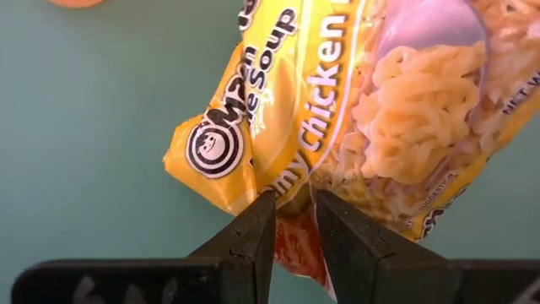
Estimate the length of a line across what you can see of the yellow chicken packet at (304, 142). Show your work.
Actual size: about 11.3 cm
Opposite edges: (171, 142), (508, 142)
Size in pixels = 508 - 171 = 337 px
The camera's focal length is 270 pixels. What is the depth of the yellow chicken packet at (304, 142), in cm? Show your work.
Distance = focal length * actual size / size in pixels = 270 * 11.3 / 337 = 9.1 cm
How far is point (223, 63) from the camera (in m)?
0.134
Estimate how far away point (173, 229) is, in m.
0.117
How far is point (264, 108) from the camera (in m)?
0.094
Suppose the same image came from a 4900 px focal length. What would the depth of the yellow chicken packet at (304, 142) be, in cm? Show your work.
Distance = focal length * actual size / size in pixels = 4900 * 11.3 / 337 = 164.3 cm
